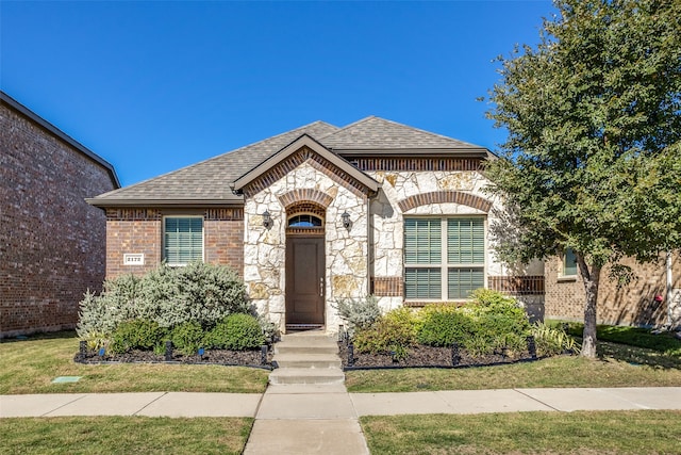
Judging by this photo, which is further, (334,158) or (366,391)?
(334,158)

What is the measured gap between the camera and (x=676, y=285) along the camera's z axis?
41.2 ft

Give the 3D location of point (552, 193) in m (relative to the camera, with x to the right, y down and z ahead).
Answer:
(4.10, -0.66, 8.59)

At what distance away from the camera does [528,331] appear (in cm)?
942

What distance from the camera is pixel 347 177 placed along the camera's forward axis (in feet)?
34.3

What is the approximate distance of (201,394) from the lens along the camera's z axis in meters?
6.85

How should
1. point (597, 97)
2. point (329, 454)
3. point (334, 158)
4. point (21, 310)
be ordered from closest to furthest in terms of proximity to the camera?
point (329, 454) < point (597, 97) < point (334, 158) < point (21, 310)

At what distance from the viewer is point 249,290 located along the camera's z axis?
10.3 m

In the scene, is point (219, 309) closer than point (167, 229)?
Yes

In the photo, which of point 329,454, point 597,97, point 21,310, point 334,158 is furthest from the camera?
point 21,310

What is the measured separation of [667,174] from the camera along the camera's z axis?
697 centimetres

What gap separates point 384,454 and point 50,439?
3.73 meters

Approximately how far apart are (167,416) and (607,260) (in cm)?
759

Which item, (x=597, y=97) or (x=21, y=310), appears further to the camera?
(x=21, y=310)

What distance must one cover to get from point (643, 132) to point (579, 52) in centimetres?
188

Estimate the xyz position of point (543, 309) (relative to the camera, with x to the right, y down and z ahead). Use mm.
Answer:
(5043, 2038, 11047)

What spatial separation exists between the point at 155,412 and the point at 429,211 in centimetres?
739

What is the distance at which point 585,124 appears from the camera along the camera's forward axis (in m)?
8.17

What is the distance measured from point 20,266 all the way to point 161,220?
19.8 feet

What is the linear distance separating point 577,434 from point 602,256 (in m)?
3.69

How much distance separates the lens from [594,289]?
29.9 ft

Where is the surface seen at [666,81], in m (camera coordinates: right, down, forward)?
(5.80, -2.59, 7.89)

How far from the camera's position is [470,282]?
11.0 meters
